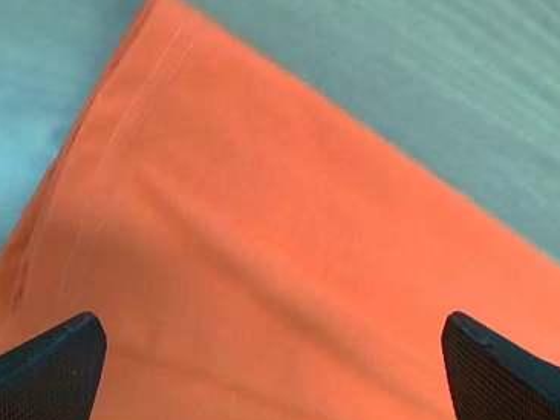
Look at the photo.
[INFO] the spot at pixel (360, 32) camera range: 0.249 meters
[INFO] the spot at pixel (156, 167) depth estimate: 0.217 meters
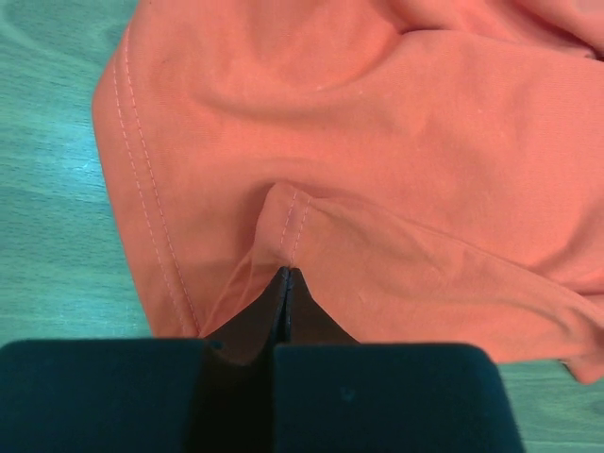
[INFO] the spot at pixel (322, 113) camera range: 0.154 meters
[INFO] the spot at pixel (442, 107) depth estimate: 0.161 meters
